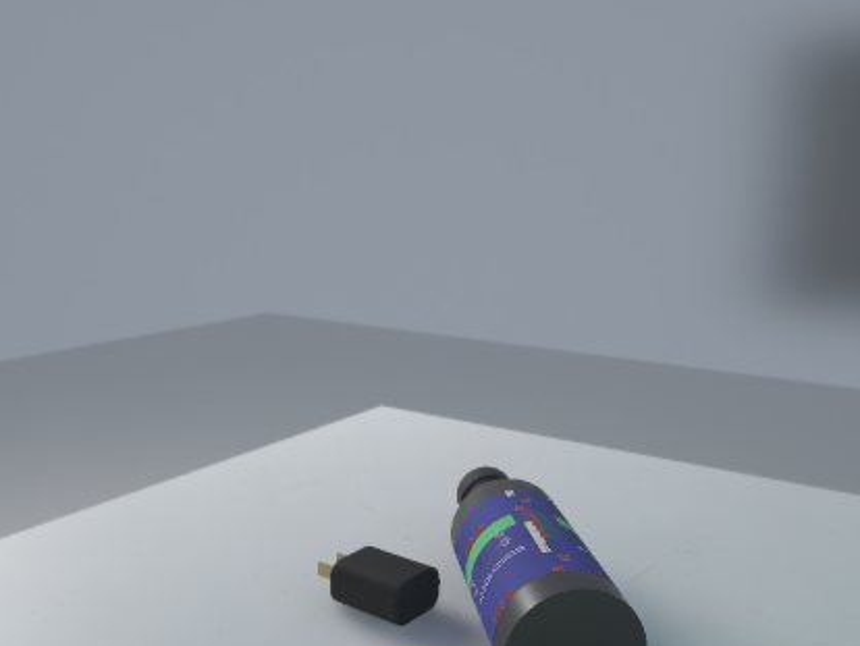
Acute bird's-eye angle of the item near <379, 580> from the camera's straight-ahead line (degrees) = 53
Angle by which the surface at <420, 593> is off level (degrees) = 90
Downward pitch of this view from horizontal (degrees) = 10
